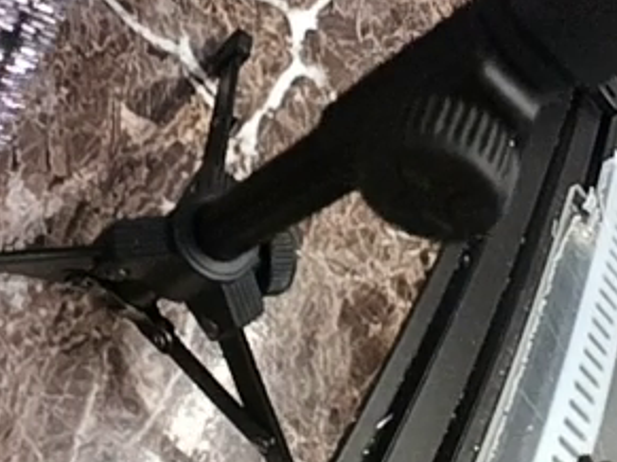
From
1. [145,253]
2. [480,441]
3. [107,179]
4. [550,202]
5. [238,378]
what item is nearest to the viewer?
[145,253]

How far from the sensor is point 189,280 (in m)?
0.166

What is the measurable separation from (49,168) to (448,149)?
16.2cm

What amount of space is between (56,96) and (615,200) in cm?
33.4

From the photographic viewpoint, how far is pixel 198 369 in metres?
0.202

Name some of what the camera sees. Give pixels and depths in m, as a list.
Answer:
- tripod legs (194, 251): 0.161 m

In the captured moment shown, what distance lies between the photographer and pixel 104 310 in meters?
0.215

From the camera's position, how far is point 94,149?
23.0 cm

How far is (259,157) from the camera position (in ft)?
0.890

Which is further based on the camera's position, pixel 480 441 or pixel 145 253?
pixel 480 441

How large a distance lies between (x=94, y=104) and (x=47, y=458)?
116 millimetres

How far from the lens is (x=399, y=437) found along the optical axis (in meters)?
0.265

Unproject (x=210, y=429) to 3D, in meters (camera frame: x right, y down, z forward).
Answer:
(-0.031, 0.063, 0.223)

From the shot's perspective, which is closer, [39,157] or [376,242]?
[39,157]

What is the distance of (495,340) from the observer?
1.041 feet

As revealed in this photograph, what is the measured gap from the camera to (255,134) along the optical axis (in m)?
0.273

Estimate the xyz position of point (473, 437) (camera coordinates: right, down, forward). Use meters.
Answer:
(0.066, 0.086, 0.287)

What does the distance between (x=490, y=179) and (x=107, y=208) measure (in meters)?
0.161
